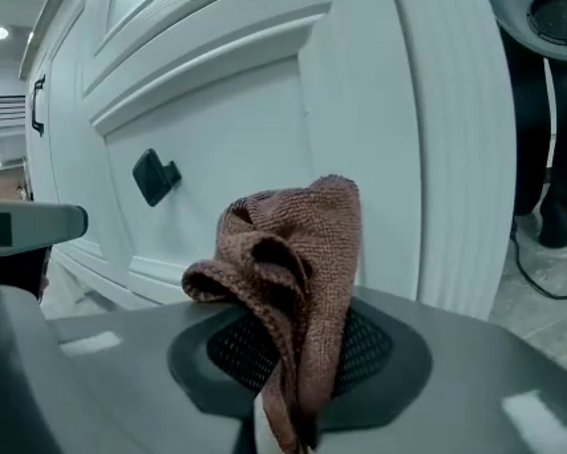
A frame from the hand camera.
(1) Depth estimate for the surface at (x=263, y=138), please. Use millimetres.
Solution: About 95mm.
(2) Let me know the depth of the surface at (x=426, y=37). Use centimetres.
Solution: About 4.6cm.
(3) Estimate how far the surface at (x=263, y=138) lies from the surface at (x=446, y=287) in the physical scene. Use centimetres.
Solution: About 12.9cm.
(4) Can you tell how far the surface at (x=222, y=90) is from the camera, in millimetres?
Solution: About 92mm.
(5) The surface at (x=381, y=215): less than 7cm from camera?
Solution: No.
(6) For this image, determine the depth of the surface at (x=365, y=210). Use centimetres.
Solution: About 9.0cm.
